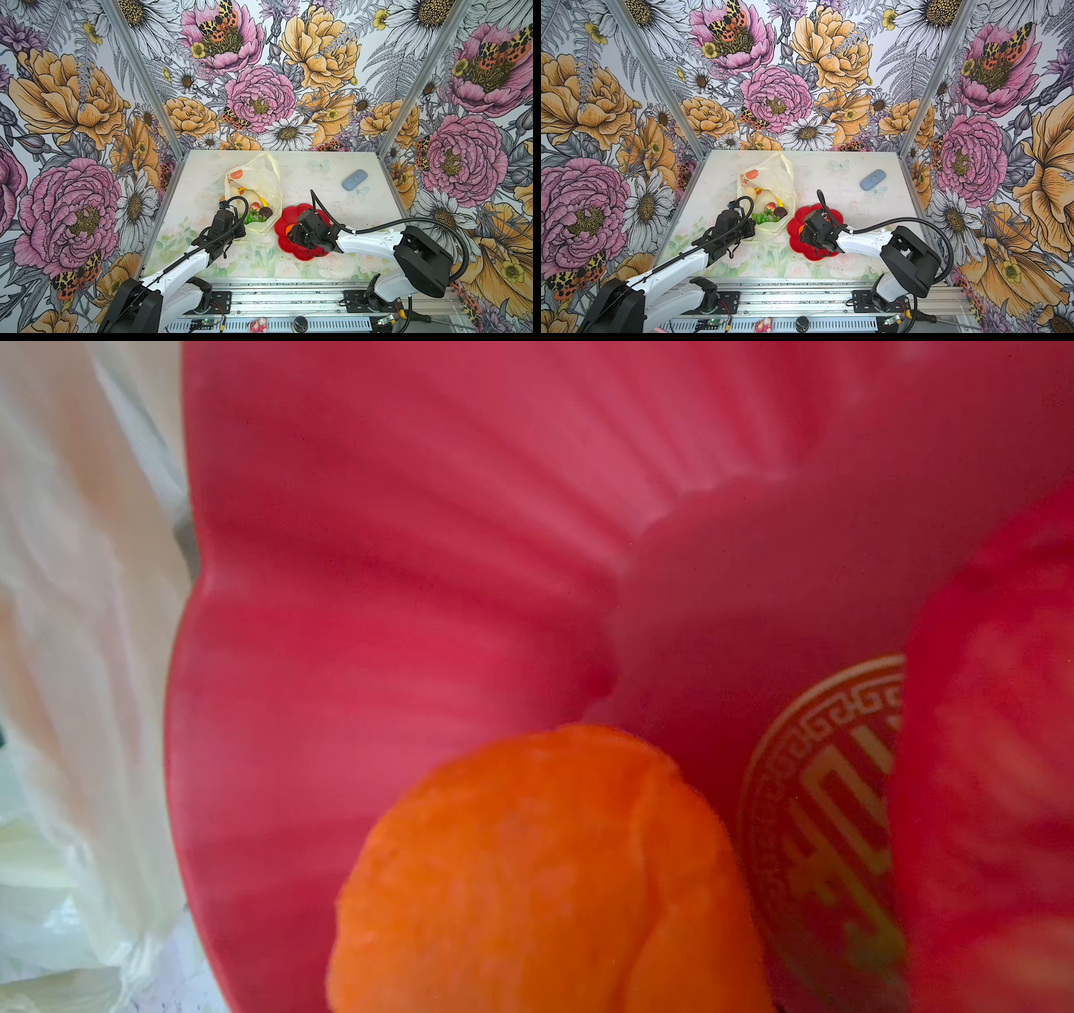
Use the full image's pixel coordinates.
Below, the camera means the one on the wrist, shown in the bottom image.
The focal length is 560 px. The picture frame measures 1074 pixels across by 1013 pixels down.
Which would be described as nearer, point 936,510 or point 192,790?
point 936,510

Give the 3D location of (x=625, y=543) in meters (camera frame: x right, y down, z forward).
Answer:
(0.017, -0.022, 0.104)

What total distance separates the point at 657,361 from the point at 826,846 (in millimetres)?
77

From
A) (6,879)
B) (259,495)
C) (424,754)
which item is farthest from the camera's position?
(6,879)

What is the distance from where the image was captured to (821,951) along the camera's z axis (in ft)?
0.299

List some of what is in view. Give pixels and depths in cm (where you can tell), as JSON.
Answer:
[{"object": "red flower-shaped plate", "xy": [461, 483], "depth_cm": 10.2}, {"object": "orange", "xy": [558, 920]}]

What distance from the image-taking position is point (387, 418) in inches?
3.79

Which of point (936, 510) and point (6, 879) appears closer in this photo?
point (936, 510)

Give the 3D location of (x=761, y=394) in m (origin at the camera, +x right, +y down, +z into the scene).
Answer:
(0.034, -0.040, 0.084)

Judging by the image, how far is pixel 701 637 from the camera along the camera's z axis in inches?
3.91

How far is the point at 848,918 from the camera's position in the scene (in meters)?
0.088

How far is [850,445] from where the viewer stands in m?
0.082

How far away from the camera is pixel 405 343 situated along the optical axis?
9.1cm

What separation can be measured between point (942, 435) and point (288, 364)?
0.095m

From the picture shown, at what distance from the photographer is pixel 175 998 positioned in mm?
266

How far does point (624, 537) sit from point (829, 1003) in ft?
0.280

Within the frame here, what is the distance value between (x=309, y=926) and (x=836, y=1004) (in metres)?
0.101

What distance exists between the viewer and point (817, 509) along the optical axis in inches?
3.37
